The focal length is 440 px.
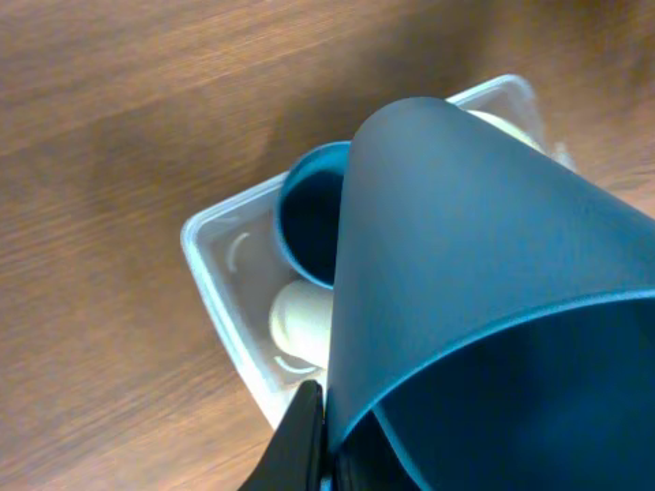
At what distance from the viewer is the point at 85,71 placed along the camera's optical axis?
41.3cm

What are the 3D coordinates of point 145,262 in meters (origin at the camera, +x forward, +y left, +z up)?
(0.409, 0.167, -0.016)

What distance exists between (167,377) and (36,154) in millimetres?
233

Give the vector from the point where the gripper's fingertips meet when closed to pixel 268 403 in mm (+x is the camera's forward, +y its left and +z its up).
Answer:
(232, 44, -82)

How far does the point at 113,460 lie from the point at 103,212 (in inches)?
8.74

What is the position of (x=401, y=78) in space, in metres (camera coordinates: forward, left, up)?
(0.466, -0.079, 0.177)

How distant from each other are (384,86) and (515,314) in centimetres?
44.0

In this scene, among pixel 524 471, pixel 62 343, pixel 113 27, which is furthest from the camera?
pixel 113 27

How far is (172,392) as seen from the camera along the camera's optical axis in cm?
40.4

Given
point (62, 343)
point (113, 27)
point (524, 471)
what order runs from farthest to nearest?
point (113, 27) → point (62, 343) → point (524, 471)

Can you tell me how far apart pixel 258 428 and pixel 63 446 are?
0.168 meters

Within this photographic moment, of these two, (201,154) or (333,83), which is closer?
(201,154)

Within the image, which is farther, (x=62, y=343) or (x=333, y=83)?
(x=333, y=83)

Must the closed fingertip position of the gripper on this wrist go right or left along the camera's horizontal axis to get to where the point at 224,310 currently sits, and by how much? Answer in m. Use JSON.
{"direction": "left", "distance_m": 0.077}

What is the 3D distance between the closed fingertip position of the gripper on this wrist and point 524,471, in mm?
73

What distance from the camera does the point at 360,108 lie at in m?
0.456

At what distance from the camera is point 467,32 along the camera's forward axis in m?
0.484

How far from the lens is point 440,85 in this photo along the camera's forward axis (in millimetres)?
474

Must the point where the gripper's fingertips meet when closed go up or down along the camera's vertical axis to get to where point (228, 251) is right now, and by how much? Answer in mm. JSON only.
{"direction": "up", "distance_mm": 28}

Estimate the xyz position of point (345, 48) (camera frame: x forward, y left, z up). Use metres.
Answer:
(0.458, -0.019, 0.205)

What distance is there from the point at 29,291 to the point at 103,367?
0.304 feet

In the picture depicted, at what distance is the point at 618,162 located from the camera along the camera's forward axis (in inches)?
19.84

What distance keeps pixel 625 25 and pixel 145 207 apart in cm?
58.5

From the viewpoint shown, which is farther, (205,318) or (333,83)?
(333,83)

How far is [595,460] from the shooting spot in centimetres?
12.3

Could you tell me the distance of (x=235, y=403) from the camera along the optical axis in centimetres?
41.3

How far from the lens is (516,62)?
0.491 m
